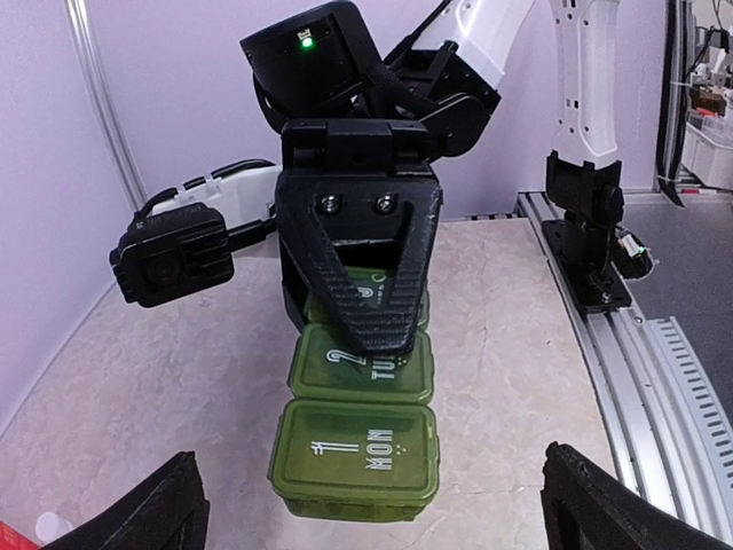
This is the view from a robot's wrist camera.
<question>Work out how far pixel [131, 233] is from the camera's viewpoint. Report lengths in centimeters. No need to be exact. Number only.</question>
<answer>15</answer>
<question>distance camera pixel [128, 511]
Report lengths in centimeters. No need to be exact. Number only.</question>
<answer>6</answer>
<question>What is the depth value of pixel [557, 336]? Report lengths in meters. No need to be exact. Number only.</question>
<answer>0.39</answer>
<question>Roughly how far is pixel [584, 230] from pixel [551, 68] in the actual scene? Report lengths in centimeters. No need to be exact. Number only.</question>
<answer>30</answer>
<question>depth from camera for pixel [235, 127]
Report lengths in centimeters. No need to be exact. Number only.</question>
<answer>65</answer>
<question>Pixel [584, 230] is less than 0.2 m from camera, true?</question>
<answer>No</answer>
